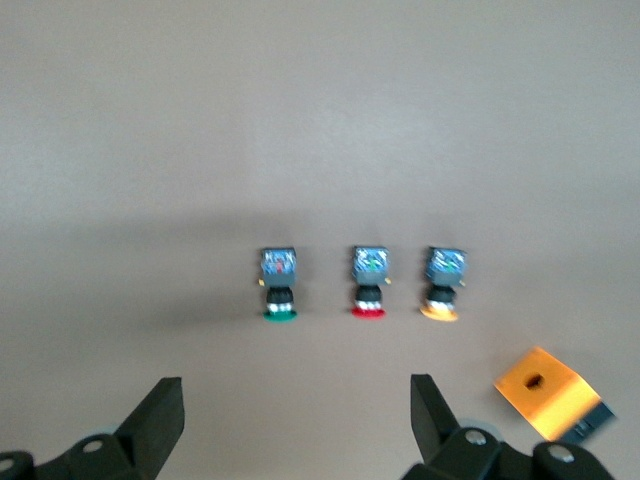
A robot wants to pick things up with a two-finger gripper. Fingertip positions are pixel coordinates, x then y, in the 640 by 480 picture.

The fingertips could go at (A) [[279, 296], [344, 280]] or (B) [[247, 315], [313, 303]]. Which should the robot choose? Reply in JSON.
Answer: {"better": "B", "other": "finger_hits_object"}

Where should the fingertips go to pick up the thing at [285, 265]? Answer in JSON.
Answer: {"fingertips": [[255, 281], [304, 280]]}

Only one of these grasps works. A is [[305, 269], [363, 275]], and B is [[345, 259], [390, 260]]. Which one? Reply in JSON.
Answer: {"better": "B", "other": "finger_hits_object"}

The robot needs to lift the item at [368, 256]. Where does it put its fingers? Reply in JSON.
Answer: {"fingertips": [[342, 262], [392, 262]]}

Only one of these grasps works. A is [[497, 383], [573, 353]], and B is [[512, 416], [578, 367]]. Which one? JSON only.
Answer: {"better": "B", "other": "slips"}

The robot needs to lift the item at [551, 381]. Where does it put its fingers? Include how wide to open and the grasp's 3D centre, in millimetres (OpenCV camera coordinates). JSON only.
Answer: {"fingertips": [[521, 423], [582, 374]], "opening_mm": 85, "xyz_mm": [253, 174, 423]}

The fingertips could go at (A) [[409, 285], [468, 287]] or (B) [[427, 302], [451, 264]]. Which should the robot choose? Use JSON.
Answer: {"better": "A", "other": "too_narrow"}

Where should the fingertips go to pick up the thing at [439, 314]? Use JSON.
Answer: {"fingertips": [[416, 261], [460, 290]]}

